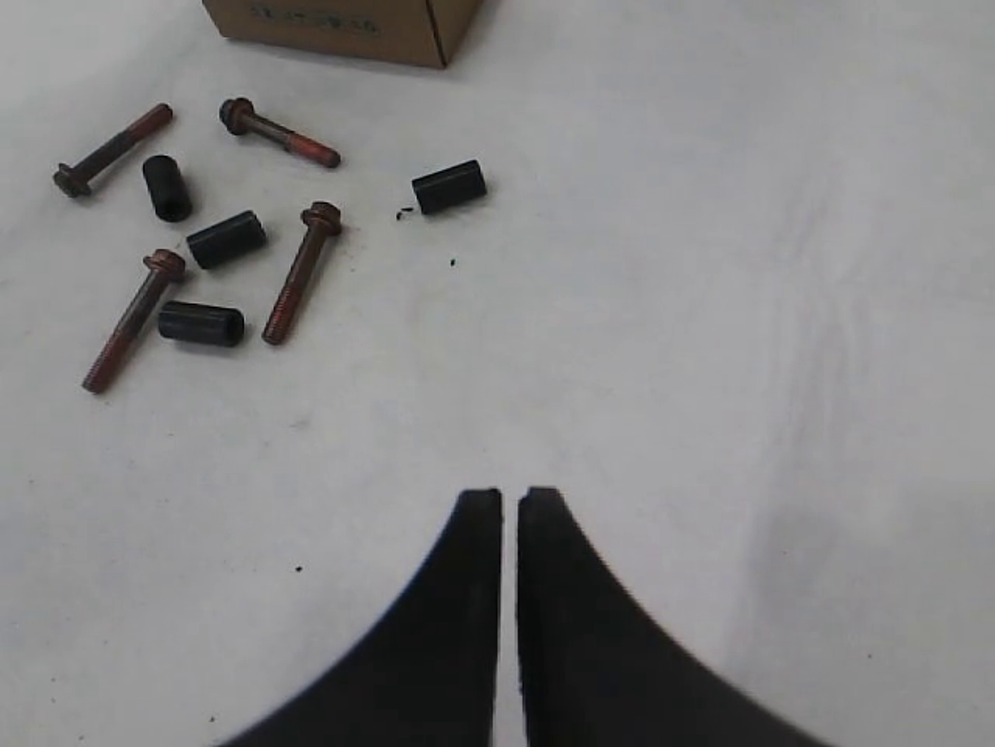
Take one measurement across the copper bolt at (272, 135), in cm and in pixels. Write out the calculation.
Actual size ~ 6.9 cm
Opposite edges: (223, 107), (328, 168)
Apparent size = sqrt((328 - 223)**2 + (168 - 107)**2) = 121 px
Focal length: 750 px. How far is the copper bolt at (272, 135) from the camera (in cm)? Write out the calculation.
Distance = focal length * actual size / apparent size = 750 * 6.9 / 121 = 42.8 cm
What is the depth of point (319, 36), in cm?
44.0
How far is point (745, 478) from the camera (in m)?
0.293
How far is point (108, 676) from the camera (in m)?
0.288
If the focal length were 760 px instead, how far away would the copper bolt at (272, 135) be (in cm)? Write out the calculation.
Distance = focal length * actual size / apparent size = 760 * 6.9 / 121 = 43.3 cm
